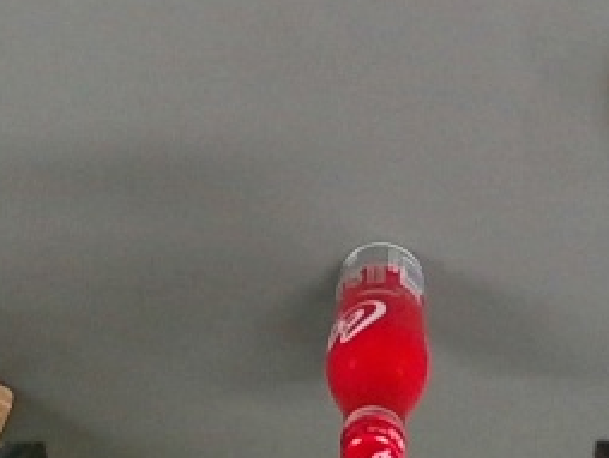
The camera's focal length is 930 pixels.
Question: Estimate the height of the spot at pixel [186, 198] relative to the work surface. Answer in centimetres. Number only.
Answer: 0.0

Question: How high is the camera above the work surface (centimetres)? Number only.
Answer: 53.1

